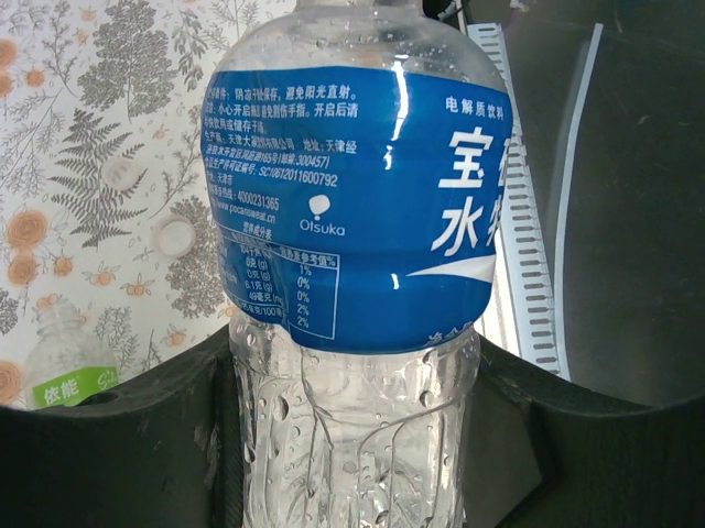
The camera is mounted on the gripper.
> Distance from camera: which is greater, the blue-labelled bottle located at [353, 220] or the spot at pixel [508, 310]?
spot at pixel [508, 310]
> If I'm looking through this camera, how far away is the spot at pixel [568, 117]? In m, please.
0.440
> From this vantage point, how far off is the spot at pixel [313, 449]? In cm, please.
8.3
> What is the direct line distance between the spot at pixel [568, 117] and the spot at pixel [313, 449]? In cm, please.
46.6
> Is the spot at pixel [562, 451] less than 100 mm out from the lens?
yes
